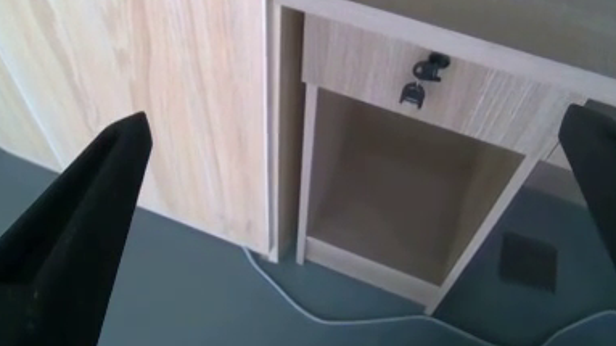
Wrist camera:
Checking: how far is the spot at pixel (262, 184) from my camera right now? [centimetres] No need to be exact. Roughly 77 centimetres.
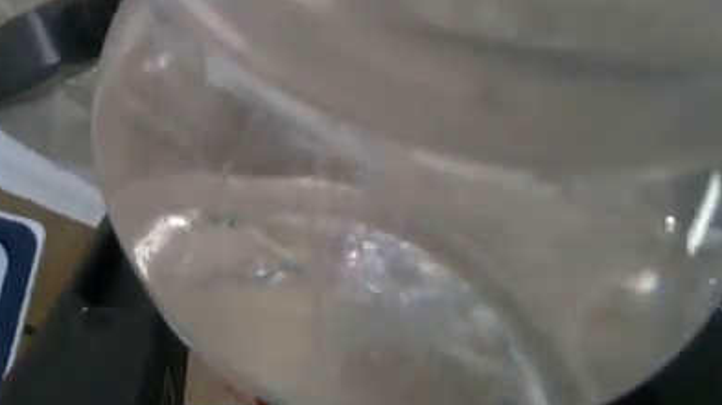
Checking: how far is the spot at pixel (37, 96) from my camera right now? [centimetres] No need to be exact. Roughly 39 centimetres.
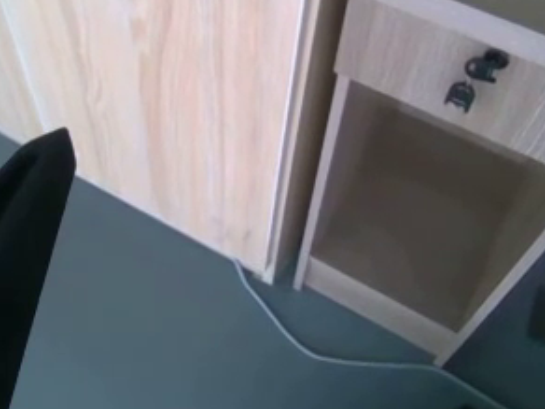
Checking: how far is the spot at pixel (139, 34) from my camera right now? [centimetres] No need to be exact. Roughly 68 centimetres.
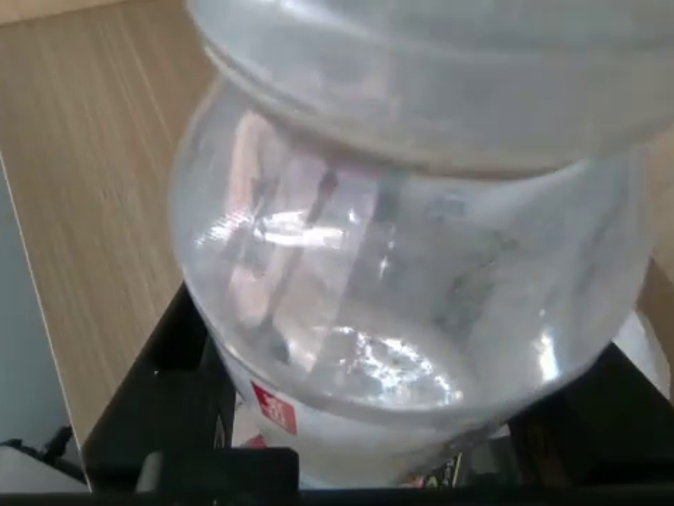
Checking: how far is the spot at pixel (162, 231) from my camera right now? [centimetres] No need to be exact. Roughly 36 centimetres.
